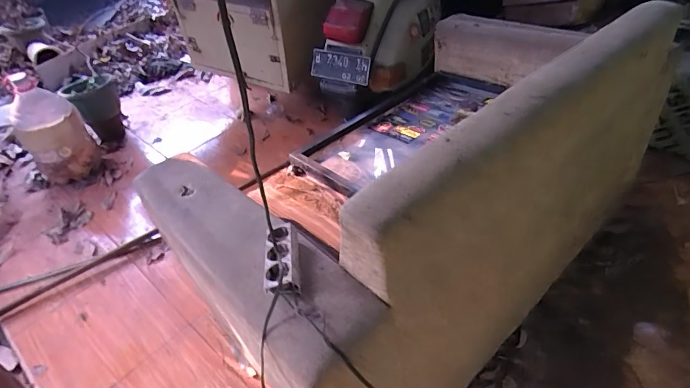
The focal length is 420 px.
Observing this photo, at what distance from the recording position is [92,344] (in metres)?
1.335

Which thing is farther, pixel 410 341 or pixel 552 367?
pixel 552 367

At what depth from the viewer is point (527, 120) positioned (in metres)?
0.663

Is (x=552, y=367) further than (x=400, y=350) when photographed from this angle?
Yes

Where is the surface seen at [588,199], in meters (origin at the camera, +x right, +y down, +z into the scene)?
(0.603, 0.015, 1.039)

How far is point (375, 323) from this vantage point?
0.616 metres

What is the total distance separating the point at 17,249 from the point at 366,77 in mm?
1513

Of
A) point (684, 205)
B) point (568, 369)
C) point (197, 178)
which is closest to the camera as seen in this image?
point (197, 178)

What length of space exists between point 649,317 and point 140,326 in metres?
1.569

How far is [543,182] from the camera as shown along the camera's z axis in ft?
2.585

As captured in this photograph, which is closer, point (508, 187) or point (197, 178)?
point (508, 187)

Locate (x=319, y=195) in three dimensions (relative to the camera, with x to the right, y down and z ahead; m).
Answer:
(-0.068, 0.005, 1.165)

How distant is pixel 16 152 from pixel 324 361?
90.80 inches

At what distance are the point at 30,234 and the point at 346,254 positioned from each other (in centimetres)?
168.1

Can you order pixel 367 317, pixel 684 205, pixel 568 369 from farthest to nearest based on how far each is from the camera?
pixel 684 205 → pixel 568 369 → pixel 367 317

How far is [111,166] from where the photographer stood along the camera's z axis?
6.613 ft

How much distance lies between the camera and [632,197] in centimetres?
159.6

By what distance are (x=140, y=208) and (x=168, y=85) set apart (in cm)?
112.8

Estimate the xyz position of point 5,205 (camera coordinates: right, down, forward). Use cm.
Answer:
(-146.5, 5.0, 186.4)

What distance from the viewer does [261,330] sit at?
662mm

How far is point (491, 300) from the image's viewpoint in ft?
2.817

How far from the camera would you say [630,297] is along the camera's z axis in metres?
1.290

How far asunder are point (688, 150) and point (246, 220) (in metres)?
1.796
